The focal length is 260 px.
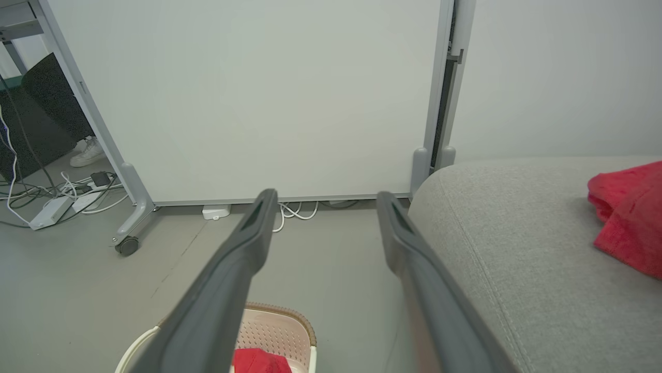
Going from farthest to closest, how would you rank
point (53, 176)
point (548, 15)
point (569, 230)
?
point (53, 176) > point (548, 15) > point (569, 230)

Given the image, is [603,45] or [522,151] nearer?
[603,45]

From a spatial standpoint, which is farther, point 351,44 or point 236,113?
point 236,113

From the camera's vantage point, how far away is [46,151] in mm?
1413

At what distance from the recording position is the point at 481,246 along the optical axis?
0.297m

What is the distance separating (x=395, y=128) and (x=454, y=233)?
442mm

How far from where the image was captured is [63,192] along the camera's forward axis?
3.700 feet

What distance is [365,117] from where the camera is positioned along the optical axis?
704 mm

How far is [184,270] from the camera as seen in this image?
2.417 feet

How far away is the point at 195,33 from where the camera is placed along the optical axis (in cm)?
60.9

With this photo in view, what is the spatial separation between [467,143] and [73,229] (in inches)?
56.39

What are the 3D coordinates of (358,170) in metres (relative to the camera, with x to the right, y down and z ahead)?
(0.093, -0.045, 0.798)

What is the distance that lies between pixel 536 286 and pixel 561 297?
0.020m

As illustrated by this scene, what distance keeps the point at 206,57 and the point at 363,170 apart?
0.530m

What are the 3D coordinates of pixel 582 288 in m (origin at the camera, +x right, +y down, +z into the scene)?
(0.233, 0.095, 0.220)

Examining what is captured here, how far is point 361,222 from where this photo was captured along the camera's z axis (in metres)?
0.856

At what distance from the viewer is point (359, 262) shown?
71.6 centimetres
